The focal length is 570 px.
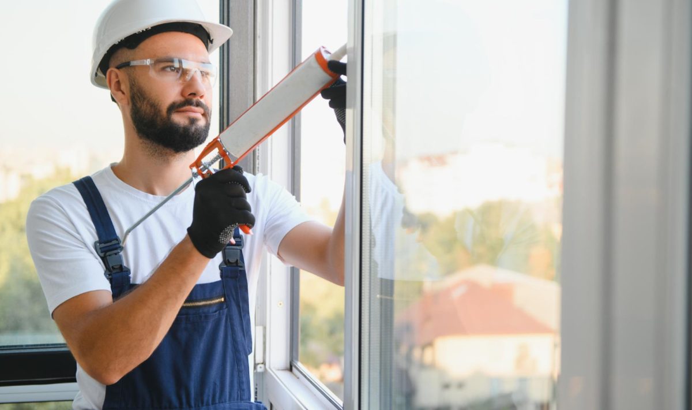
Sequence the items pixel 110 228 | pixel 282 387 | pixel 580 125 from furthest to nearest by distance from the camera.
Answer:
pixel 282 387 > pixel 110 228 > pixel 580 125

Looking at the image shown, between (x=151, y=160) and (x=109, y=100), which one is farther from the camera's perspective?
(x=109, y=100)

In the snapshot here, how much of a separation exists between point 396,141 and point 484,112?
18 centimetres

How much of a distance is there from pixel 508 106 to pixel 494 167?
6 centimetres

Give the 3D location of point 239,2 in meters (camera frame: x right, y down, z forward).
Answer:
(-0.35, -0.67, 1.90)

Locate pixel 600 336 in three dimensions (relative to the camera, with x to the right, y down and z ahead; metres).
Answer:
(0.19, 0.10, 0.44)

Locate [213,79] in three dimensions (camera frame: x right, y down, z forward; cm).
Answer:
(-35, -33, 150)

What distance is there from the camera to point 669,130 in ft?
1.31

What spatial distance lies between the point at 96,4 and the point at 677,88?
1.94m

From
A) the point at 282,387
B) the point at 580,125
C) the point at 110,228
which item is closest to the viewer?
the point at 580,125

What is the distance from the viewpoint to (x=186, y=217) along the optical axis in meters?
1.48

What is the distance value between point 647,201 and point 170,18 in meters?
1.27

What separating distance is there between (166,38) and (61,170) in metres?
0.74

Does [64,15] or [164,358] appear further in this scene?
[64,15]

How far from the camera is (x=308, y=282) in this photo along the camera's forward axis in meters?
1.80

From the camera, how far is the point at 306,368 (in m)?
1.78

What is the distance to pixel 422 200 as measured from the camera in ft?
2.08

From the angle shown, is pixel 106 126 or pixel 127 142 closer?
pixel 127 142

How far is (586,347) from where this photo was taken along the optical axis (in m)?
0.44

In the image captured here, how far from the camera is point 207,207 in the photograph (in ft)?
3.81

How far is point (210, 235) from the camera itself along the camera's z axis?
1152 millimetres

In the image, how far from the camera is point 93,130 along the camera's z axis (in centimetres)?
192

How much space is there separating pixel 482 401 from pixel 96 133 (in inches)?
68.9
